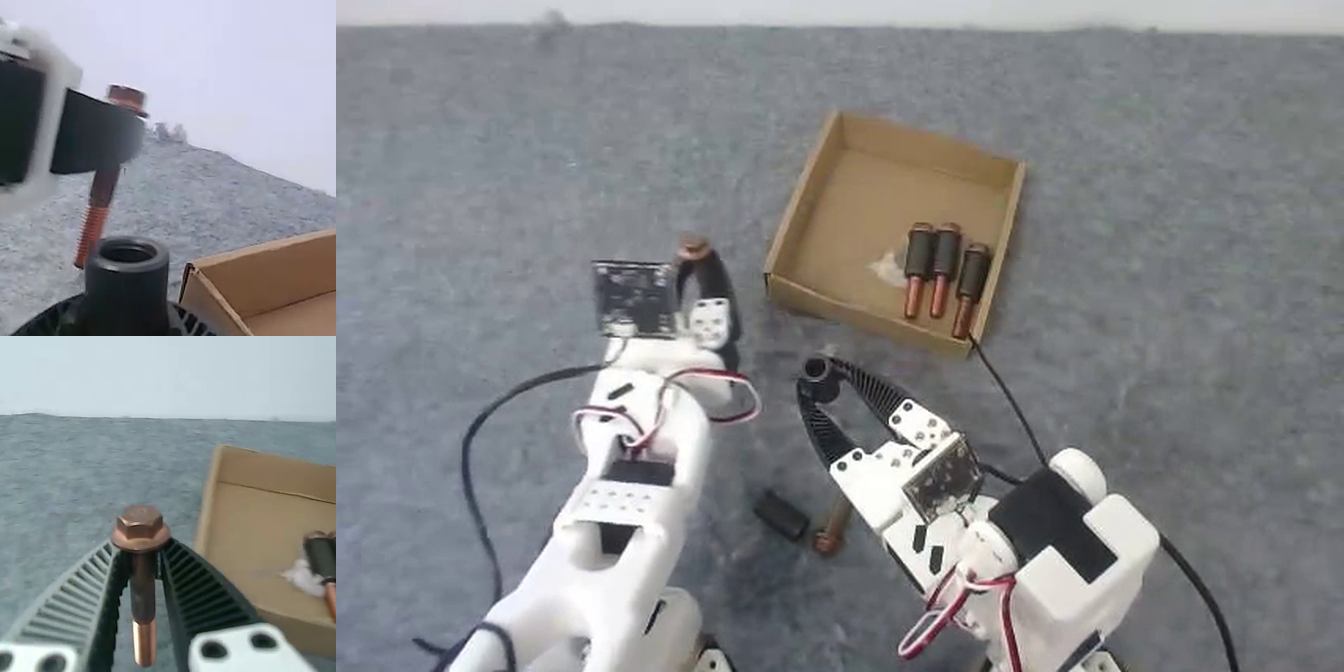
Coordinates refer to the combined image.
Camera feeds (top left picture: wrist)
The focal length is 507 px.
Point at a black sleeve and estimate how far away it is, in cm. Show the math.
Position in the image: (125, 273)
Edge pixels: (81, 322), (167, 322)
Size in the image = 167 − 81 = 86 px
Physical size ≈ 2.0 cm
Distance from the camera = focal length × physical size / size in the image = 507 × 2.0 / 86 = 11.8 cm
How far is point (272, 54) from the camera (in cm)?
50.3
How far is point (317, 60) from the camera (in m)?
0.476
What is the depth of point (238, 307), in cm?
26.5
